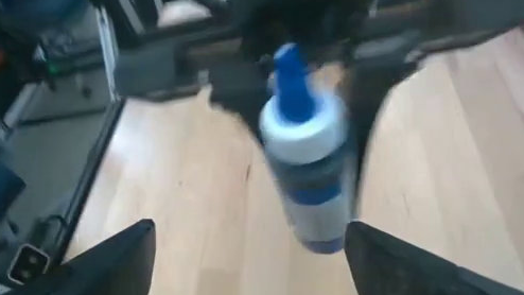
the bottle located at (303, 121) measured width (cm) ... 3.2
